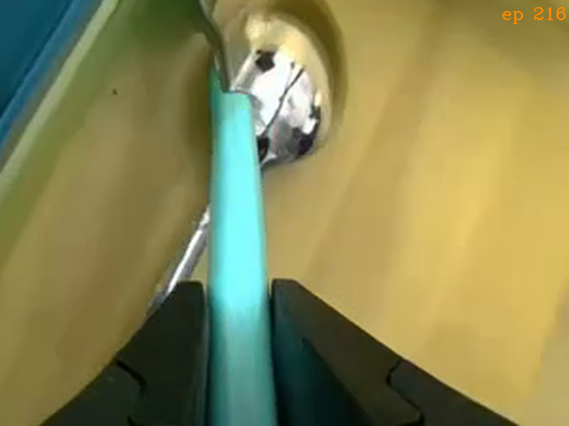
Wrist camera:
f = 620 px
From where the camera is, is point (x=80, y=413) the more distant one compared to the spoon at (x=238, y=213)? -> Nope
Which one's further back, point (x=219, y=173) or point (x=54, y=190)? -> Point (x=54, y=190)
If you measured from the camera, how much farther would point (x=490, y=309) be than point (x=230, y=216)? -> 10.0 centimeters
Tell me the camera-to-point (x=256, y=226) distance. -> 10.7 centimeters
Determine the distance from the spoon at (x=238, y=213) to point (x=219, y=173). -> 1.1 centimeters
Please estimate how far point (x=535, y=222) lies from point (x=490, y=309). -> 3.6 centimeters
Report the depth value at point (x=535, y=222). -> 22.0 centimeters
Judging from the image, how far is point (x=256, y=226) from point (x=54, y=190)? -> 6.3 centimeters
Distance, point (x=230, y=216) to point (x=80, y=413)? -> 5.2 centimeters
